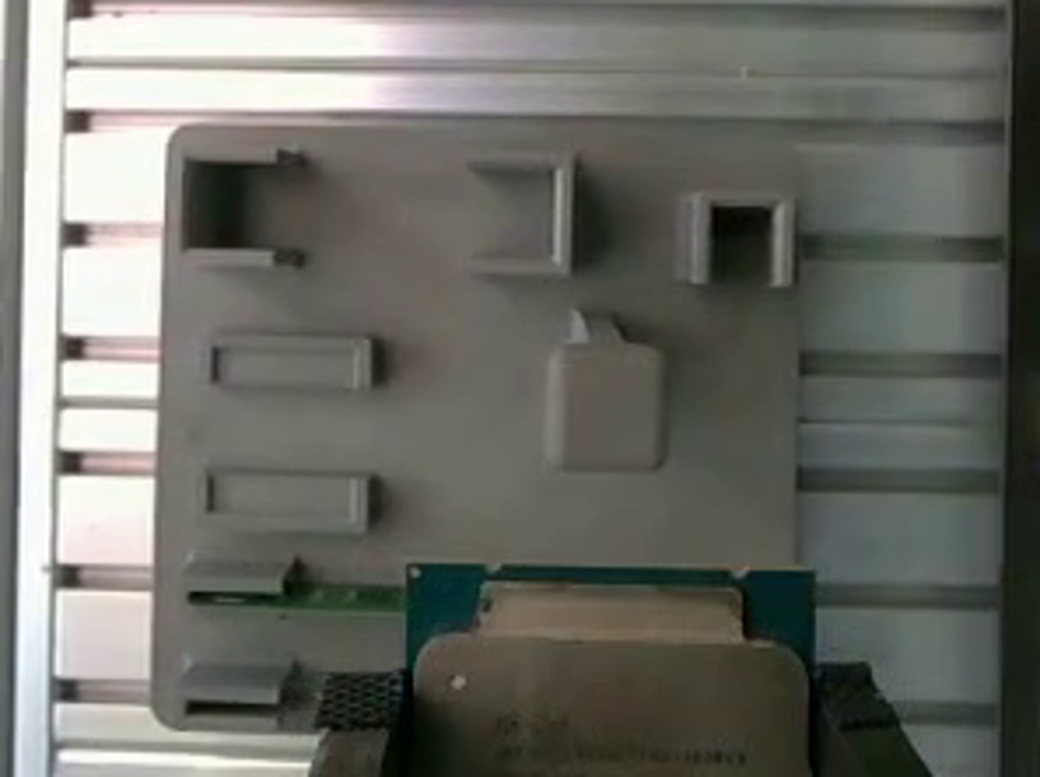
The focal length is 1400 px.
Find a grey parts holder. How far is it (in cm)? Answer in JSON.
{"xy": [463, 344], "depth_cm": 47.5}
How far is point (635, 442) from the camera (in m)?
0.334
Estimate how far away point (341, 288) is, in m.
0.477
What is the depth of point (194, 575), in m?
0.456
